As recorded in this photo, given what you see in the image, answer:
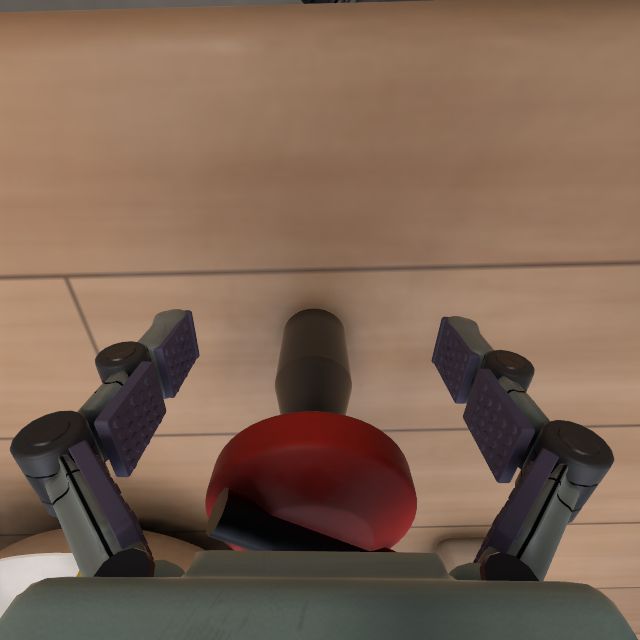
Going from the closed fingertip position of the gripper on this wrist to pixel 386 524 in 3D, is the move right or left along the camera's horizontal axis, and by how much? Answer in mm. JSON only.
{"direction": "right", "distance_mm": 20}

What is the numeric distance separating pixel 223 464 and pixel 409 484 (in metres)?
0.054

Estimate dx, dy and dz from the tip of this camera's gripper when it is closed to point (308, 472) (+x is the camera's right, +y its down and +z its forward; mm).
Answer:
(-2, 32, -51)

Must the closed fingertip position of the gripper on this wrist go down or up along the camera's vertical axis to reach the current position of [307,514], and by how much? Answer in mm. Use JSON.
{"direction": "down", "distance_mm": 44}

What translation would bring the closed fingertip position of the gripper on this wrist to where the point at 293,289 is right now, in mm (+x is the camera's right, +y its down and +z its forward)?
(-13, -24, 42)

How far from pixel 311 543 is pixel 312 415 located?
34mm

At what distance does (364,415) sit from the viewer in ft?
0.747

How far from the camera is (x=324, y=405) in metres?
0.131

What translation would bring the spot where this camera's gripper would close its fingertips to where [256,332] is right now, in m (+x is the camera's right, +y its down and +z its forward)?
(-0.035, -0.001, 0.055)

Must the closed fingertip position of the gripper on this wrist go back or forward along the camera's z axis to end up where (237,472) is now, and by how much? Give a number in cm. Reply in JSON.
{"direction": "back", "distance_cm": 4.8}

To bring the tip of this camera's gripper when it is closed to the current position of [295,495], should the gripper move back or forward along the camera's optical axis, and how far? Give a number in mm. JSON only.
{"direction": "back", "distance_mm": 51}

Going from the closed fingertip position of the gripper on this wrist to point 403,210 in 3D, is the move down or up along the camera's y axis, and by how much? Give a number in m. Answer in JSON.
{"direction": "up", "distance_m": 0.060}

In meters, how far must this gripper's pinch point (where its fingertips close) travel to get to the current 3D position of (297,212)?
0.064

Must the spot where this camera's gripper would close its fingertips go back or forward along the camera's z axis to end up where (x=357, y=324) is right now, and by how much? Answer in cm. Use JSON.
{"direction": "forward", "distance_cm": 5.3}

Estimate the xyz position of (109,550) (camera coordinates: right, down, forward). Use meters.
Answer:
(-0.039, 0.043, 0.063)

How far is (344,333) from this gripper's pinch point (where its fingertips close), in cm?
4.9

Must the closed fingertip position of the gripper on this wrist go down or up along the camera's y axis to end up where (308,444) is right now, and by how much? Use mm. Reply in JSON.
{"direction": "down", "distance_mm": 25}

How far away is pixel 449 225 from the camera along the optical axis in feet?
0.542

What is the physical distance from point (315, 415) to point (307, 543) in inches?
1.33

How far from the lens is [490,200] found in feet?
0.523
